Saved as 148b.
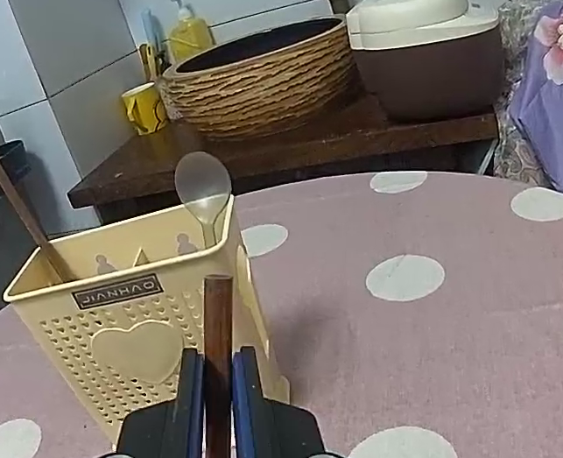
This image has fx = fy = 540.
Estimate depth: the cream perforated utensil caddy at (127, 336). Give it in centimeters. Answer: ~29.8 centimetres
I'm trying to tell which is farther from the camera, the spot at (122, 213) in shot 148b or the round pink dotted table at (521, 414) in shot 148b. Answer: The spot at (122, 213) in shot 148b
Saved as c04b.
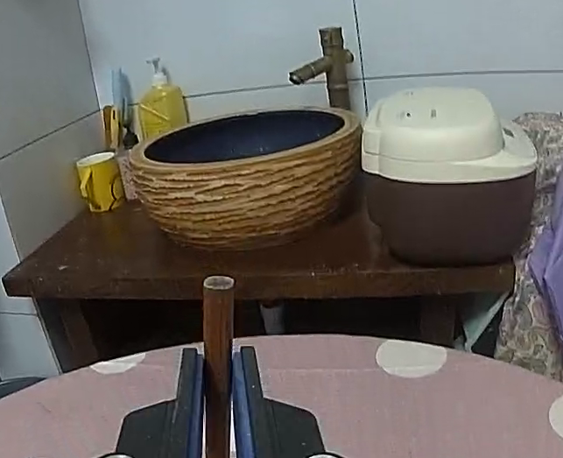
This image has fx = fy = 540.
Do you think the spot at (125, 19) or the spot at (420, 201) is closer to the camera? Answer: The spot at (420, 201)
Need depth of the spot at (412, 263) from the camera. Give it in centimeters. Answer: ~69.6 centimetres
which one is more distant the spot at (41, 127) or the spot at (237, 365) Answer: The spot at (41, 127)
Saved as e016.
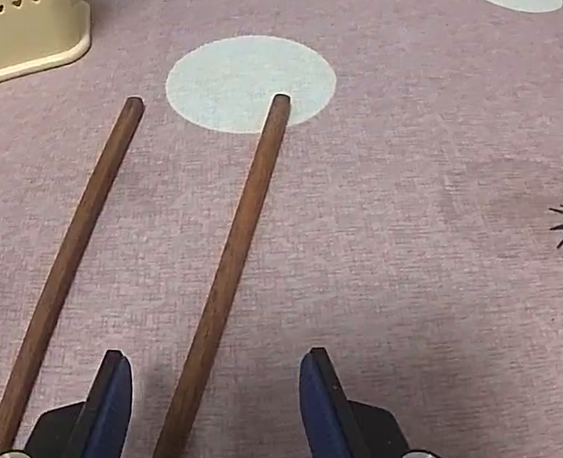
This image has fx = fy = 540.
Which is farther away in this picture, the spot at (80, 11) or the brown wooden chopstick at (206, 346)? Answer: The spot at (80, 11)
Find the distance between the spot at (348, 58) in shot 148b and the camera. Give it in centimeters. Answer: ~89.0 centimetres
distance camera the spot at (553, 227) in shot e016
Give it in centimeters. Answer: ~17.1 centimetres
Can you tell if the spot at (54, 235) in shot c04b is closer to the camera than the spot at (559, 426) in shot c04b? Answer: No
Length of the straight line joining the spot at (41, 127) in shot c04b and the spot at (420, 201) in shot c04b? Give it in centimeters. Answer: ~71.4 centimetres
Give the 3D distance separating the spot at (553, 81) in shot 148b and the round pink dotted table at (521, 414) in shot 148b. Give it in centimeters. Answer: ~56.8 centimetres
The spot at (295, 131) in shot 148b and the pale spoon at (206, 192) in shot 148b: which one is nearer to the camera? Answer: The pale spoon at (206, 192) in shot 148b
